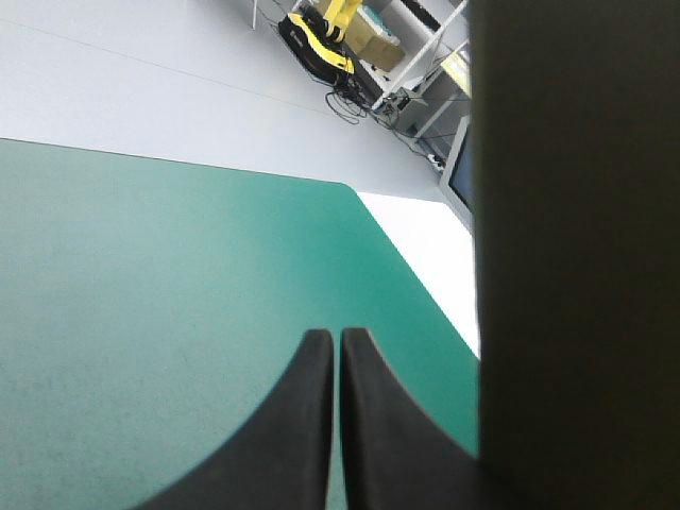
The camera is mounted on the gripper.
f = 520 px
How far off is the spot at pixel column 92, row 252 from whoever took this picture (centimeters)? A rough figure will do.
Around 50 centimeters.
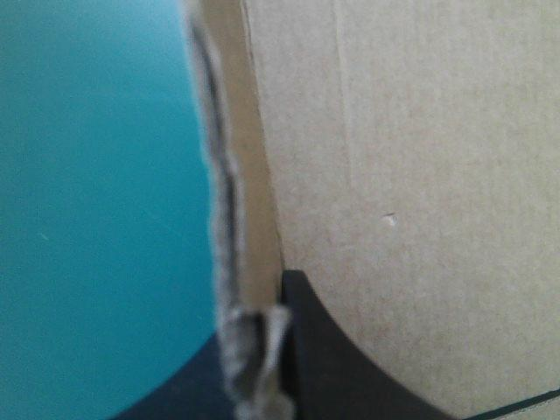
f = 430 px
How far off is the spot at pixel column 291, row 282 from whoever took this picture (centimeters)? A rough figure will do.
Around 11 centimeters.
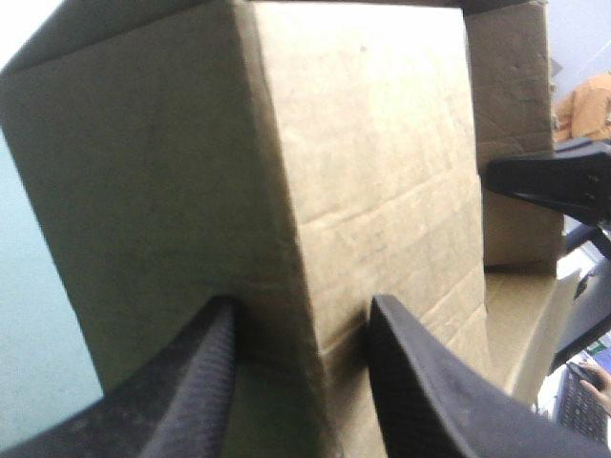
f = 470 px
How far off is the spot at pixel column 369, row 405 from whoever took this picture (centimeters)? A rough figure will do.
Around 13 centimeters.
